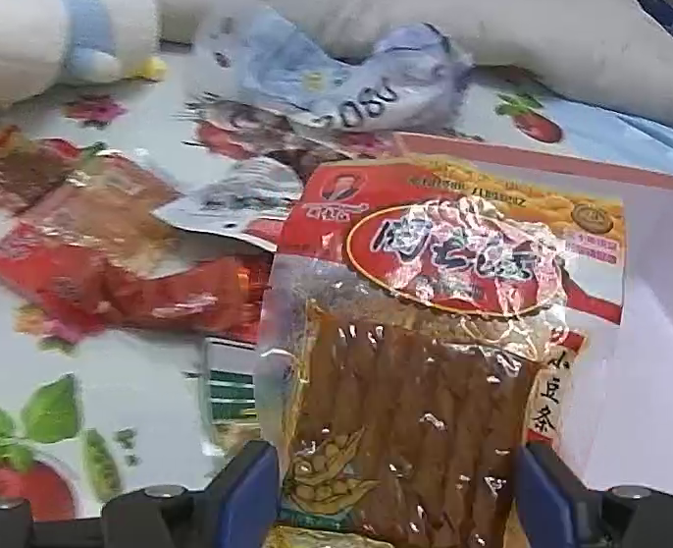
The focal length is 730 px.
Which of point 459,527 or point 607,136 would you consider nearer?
point 459,527

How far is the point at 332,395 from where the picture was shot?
0.16 meters

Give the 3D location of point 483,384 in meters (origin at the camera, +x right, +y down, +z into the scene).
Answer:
(0.033, 0.025, 0.164)

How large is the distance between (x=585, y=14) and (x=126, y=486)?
94.3 cm

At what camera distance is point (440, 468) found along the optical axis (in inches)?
6.12

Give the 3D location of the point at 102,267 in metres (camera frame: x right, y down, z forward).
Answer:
(-0.151, -0.005, 0.458)

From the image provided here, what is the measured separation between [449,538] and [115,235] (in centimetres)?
42.7

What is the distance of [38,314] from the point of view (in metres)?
0.46

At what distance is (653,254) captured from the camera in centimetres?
66.4

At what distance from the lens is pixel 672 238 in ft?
2.10

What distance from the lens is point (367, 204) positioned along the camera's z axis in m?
0.20

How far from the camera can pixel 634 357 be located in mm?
591

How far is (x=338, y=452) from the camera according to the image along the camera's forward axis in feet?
0.52

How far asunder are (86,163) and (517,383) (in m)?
0.48

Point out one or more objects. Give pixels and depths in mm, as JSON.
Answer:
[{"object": "red pack", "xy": [421, 358], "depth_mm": 167}]

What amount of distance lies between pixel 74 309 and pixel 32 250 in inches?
2.29

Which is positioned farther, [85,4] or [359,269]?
[85,4]

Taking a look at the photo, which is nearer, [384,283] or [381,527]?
[381,527]
